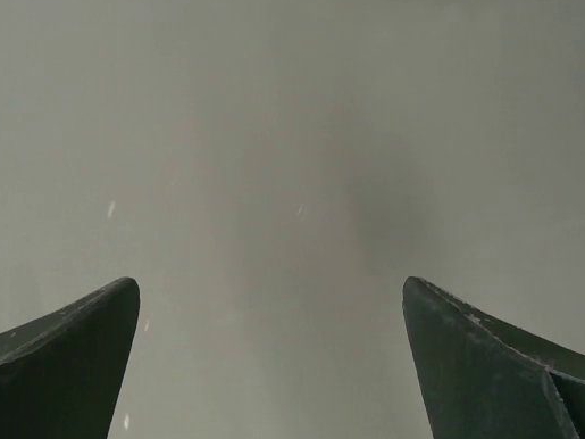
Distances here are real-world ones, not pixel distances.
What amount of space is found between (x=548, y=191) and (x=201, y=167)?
0.799ft

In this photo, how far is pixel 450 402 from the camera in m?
0.110

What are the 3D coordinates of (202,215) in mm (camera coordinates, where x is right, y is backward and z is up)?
(-72, -356, 3)

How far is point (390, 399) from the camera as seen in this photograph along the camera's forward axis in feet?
0.975

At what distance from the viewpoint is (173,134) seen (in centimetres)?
36.9

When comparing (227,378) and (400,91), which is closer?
(400,91)

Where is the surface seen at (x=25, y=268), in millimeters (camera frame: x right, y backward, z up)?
(-266, -432, -49)

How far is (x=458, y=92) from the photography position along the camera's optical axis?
0.940ft

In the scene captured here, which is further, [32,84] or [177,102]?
[32,84]

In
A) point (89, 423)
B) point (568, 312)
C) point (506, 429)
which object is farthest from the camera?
point (568, 312)

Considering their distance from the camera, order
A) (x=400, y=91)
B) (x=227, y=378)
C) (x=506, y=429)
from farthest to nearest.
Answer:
(x=227, y=378)
(x=400, y=91)
(x=506, y=429)

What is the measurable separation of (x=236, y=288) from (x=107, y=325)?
0.225 m

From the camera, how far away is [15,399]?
0.251 ft

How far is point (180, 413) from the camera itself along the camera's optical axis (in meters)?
0.359

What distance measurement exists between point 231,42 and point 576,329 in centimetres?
30.8

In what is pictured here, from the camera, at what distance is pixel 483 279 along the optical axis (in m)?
0.278

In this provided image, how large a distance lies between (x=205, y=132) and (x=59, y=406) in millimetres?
287

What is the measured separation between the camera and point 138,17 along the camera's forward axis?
0.387m

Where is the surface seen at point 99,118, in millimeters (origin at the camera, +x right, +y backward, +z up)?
(-176, -400, 92)

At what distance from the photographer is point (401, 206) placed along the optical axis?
0.977 feet

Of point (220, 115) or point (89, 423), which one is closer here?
point (89, 423)

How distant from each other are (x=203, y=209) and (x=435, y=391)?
0.870 feet

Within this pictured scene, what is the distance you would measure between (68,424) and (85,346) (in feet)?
0.057
